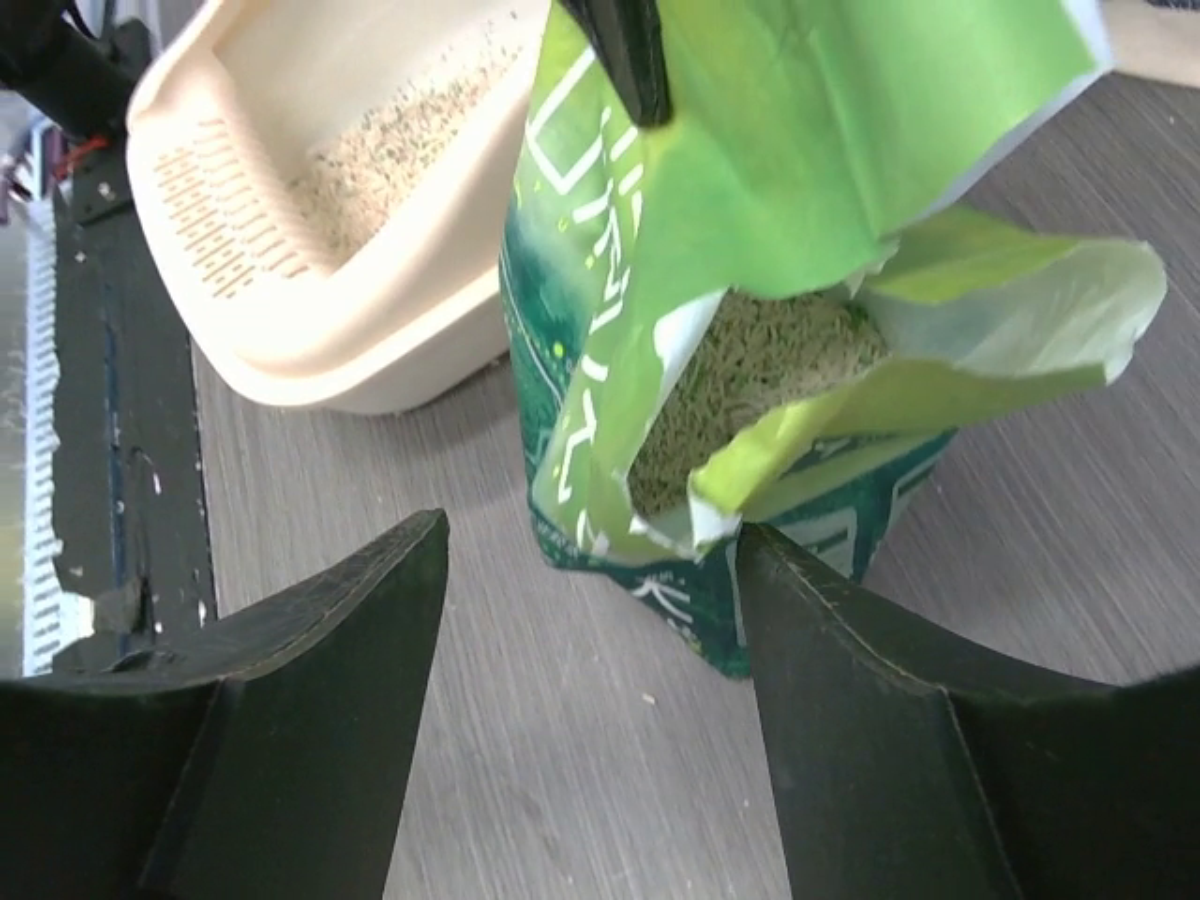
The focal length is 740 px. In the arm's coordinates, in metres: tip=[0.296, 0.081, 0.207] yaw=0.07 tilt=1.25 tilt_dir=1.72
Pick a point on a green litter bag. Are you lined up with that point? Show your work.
Green litter bag: pixel (769, 254)
Spot straight below the gripper: (694, 643)
Gap right in the picture ≈ 0.040 m
Gap up in the picture ≈ 0.044 m
Picture right, in the arm's axes = (cos(yaw), sin(yaw)) = (cos(0.07), sin(0.07)) = (0.998, 0.070)
Picture up, in the arm's axes = (-sin(yaw), cos(yaw)) = (-0.070, 0.998)
Move = gap right × picture right + gap up × picture up = 0.040 × (0.998, 0.070) + 0.044 × (-0.070, 0.998) = (0.037, 0.047) m
New position = tip + move = (0.296, 0.081) + (0.037, 0.047) = (0.333, 0.128) m
Distance to move = √(0.037² + 0.047²) = 0.060 m
Lined up (within 0.02 m)? 0.060 ≥ 0.02, so no
